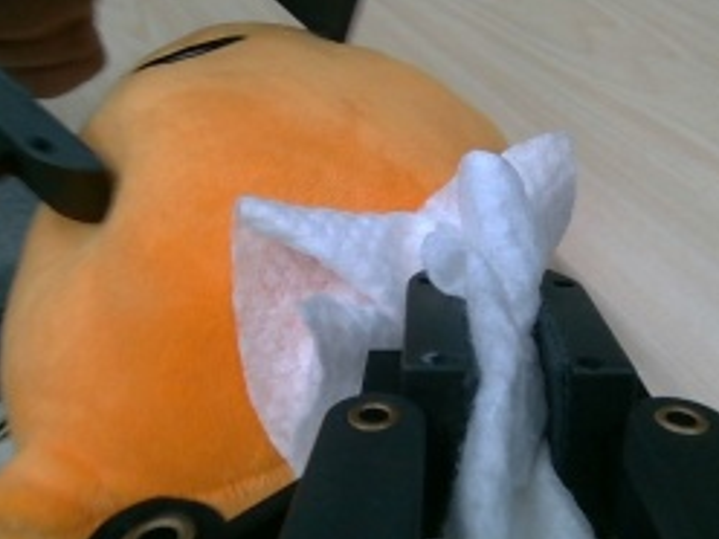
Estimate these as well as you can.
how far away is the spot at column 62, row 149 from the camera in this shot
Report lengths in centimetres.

12.9 centimetres.

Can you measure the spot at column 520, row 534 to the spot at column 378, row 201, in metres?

0.071 metres.

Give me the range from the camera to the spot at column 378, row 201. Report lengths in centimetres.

12.3 centimetres.

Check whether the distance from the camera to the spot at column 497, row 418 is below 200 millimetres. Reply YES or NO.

YES.

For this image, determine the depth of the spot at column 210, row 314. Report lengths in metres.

0.114 metres.

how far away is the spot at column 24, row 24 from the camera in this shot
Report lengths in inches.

7.3 inches.

